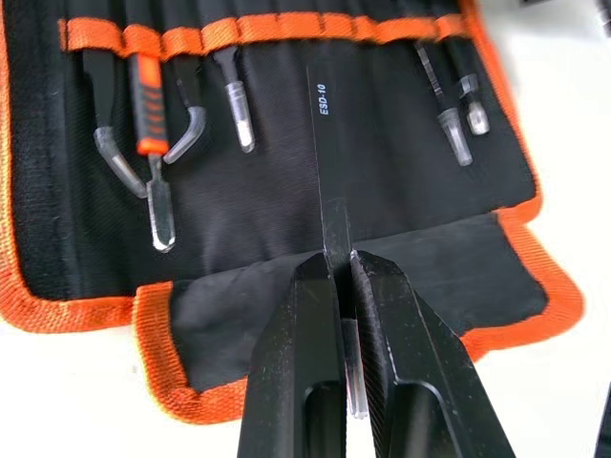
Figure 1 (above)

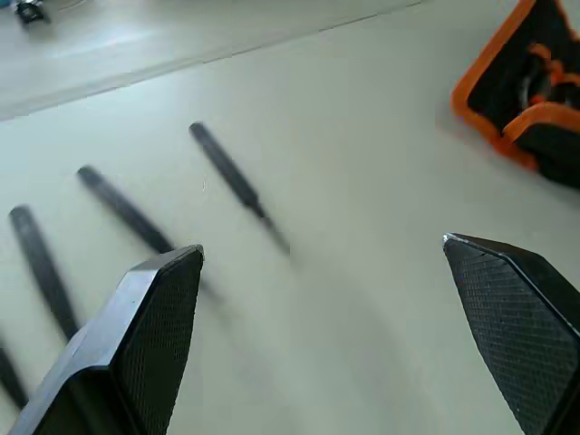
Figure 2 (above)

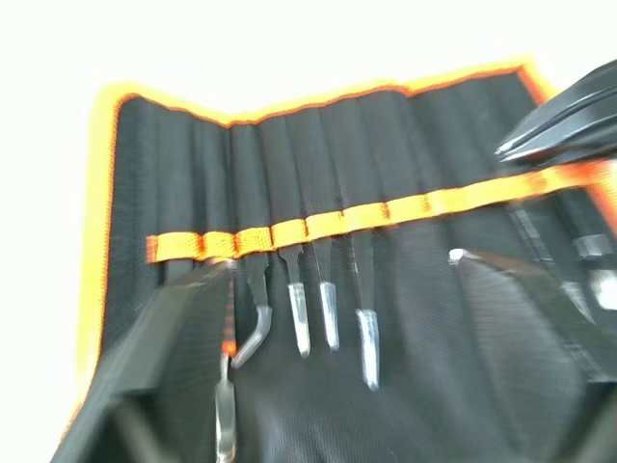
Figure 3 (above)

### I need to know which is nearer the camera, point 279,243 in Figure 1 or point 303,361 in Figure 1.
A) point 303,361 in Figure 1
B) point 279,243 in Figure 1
A

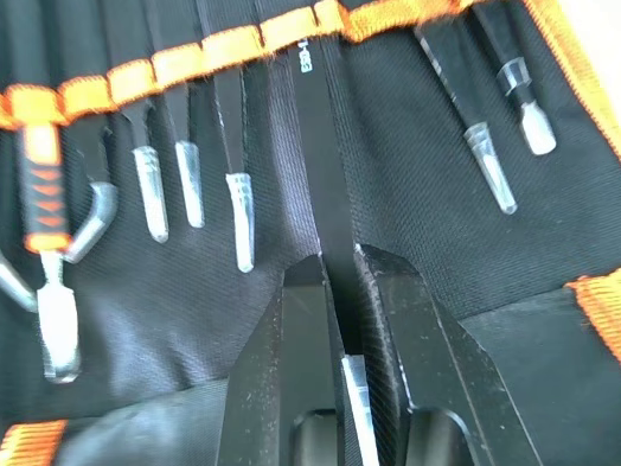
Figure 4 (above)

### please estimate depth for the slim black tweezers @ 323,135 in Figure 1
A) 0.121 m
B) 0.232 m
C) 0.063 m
A

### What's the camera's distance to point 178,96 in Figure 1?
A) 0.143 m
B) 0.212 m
A

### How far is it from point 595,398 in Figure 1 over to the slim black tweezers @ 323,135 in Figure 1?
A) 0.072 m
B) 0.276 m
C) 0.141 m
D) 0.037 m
C

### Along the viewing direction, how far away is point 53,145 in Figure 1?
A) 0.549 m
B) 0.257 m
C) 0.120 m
C

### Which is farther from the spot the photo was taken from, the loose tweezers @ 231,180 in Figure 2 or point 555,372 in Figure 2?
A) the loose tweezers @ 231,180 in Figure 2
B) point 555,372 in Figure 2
A

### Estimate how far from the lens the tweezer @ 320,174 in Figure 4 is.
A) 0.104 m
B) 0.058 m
A

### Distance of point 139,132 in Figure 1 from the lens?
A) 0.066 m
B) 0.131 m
B

